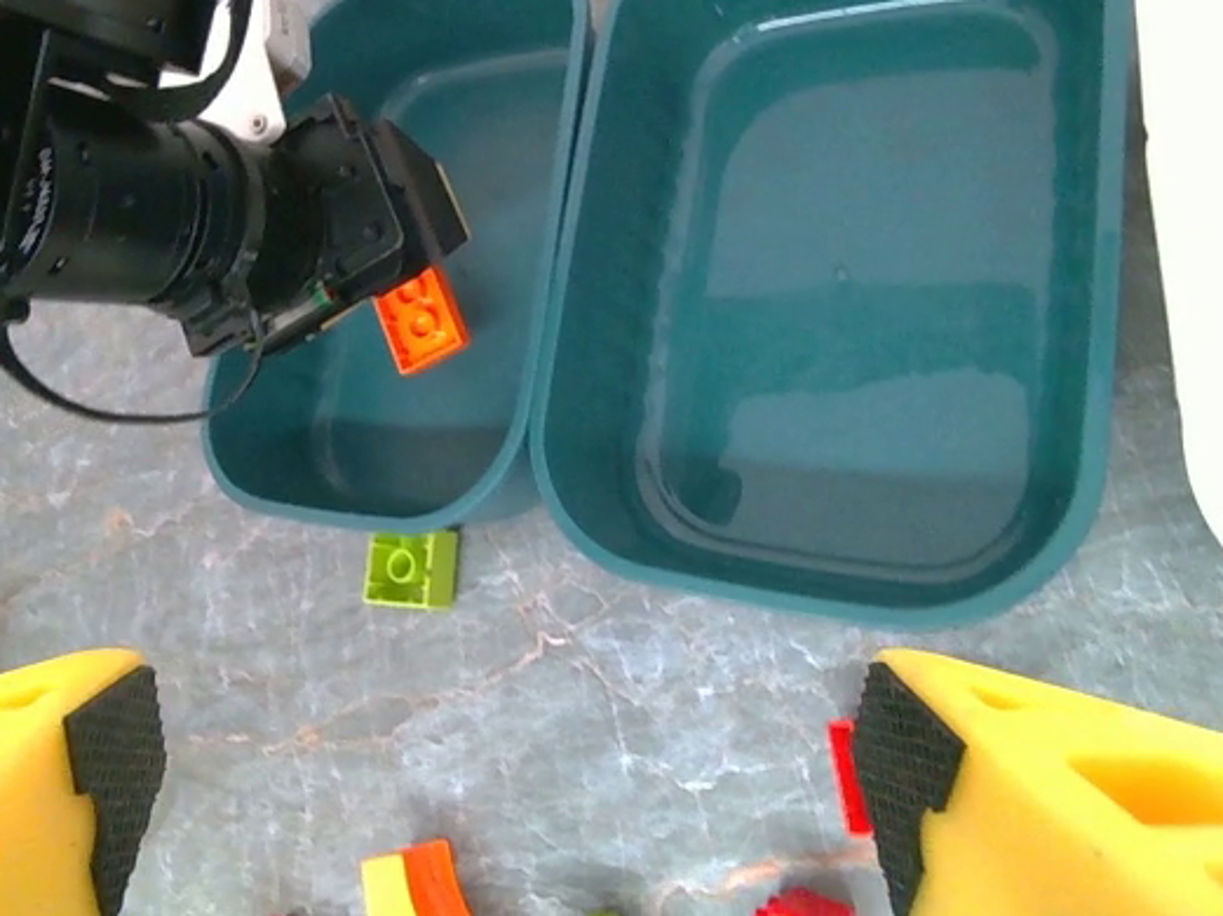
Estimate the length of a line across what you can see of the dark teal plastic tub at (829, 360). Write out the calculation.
Actual span ≈ 16.4 cm
Edge pixels: (571, 204), (1118, 249)
Span in pixels = √((1118 - 571)² + (249 - 204)²) = 549 px
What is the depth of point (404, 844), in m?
0.363
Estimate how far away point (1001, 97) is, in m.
0.322
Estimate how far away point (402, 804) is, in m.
0.369
